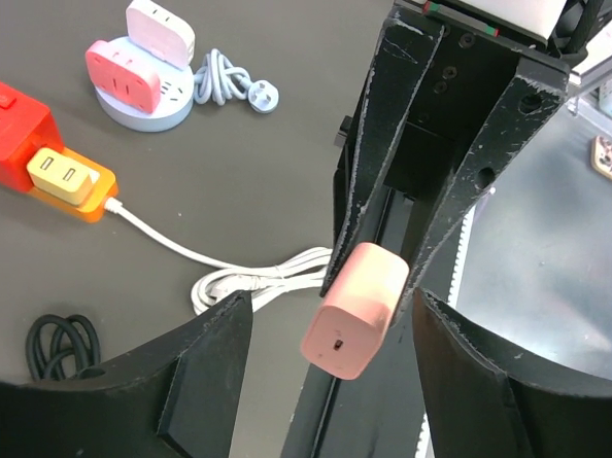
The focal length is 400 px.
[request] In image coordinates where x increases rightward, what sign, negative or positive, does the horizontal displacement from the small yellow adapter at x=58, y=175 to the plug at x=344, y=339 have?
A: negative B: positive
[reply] B
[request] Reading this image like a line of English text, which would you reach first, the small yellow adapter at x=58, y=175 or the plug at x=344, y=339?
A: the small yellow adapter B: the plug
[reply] A
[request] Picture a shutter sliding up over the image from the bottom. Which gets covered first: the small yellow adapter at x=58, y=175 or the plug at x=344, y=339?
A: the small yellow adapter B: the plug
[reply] B
